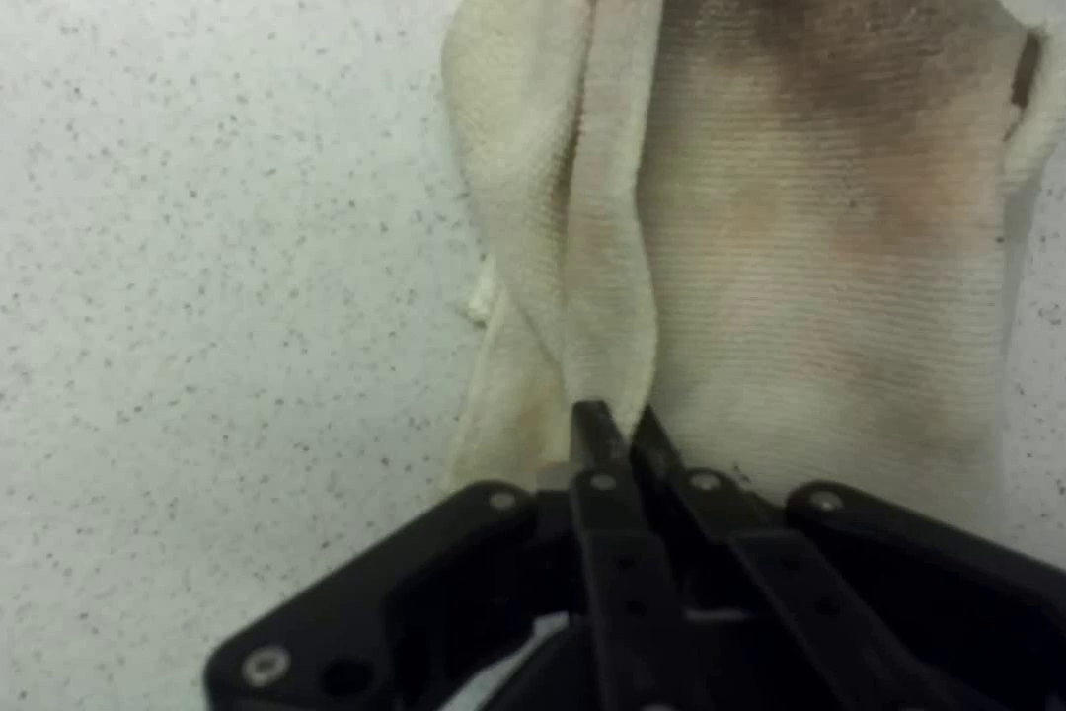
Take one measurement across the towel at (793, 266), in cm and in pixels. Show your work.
Real size ≈ 13.3 cm
Endpoints: (487, 266), (1020, 266)
Size in the image = 1020 - 487 = 533 px
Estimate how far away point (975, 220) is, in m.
0.143
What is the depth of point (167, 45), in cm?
17.3
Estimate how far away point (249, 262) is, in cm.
18.2
